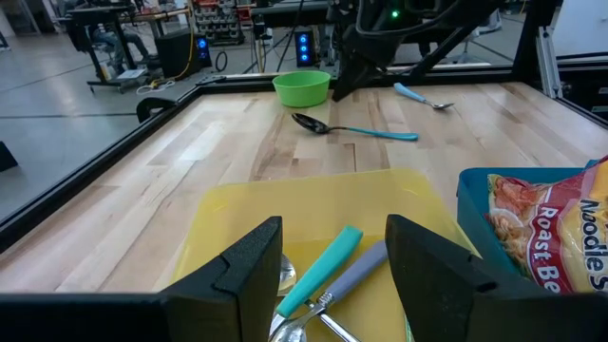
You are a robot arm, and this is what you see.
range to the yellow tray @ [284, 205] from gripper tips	16 cm
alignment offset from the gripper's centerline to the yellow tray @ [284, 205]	3 cm left / 6 cm down
